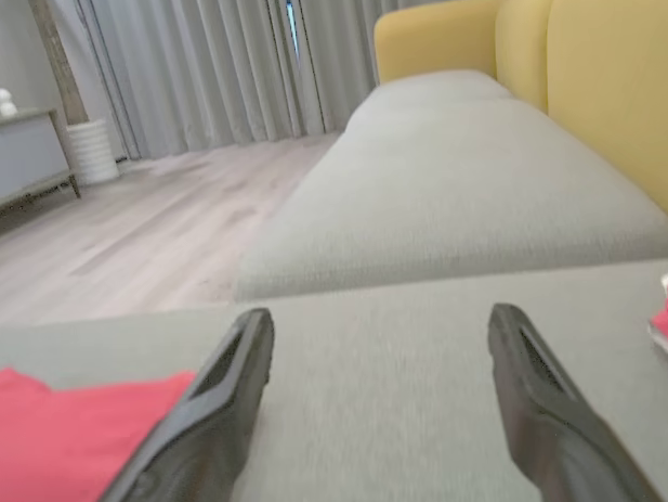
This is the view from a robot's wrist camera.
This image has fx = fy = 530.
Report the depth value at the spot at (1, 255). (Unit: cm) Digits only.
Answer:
229.1
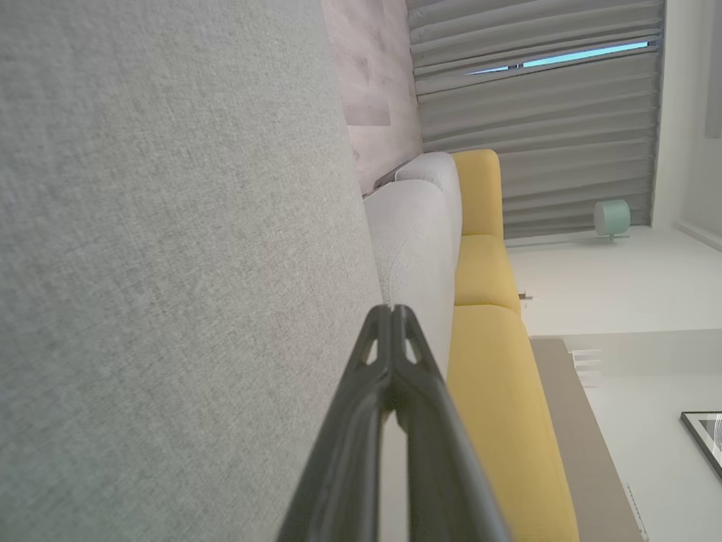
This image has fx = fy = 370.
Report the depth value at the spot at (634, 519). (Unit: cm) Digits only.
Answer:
91.6
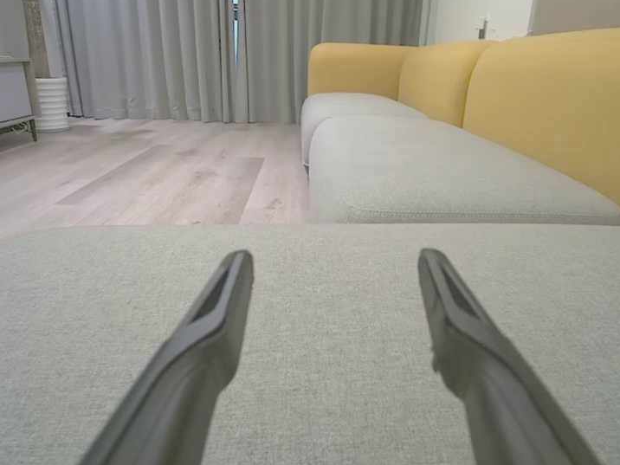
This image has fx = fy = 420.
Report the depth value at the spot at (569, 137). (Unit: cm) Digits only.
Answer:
97.0
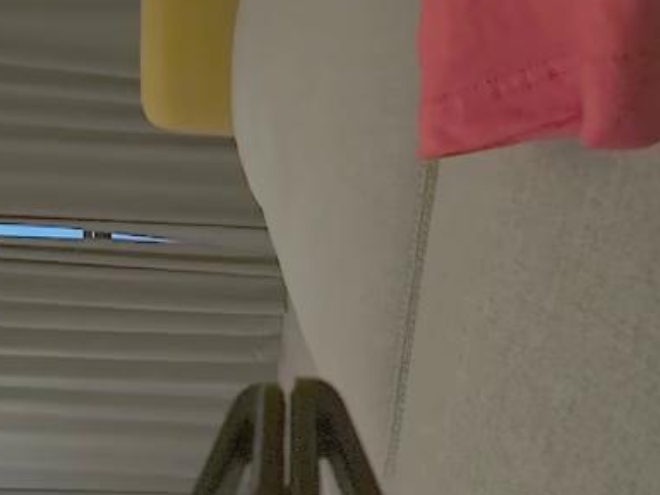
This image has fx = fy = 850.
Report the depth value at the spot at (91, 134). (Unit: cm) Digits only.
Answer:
369.9
